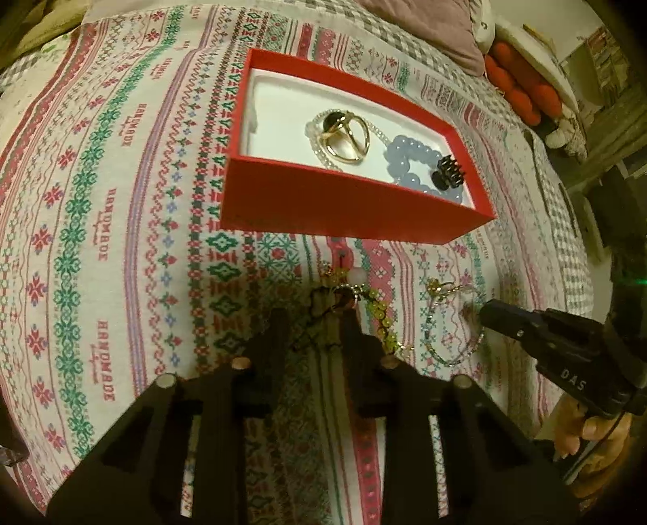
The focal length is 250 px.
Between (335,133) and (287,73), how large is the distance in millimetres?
53

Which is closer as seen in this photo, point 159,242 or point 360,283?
point 159,242

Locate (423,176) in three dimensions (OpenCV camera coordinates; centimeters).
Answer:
(7.6, -5.4, 15.4)

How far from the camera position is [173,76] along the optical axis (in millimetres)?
133

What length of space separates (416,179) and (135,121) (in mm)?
185

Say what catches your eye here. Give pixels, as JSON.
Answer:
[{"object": "green bead bracelet", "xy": [380, 312]}]

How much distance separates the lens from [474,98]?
365 millimetres

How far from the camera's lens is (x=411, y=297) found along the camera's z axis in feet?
0.523

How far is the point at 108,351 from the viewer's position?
3.24 inches

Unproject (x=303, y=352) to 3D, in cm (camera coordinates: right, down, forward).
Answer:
(-0.5, 5.0, 12.1)

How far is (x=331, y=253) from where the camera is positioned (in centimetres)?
14.4

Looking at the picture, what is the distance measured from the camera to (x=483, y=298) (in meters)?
0.193

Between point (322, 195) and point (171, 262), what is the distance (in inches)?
3.04

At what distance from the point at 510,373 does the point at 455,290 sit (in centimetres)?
13.8

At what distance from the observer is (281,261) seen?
0.428ft

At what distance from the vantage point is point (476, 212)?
0.441 ft

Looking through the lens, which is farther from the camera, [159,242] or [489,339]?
[489,339]

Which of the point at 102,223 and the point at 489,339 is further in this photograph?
the point at 489,339
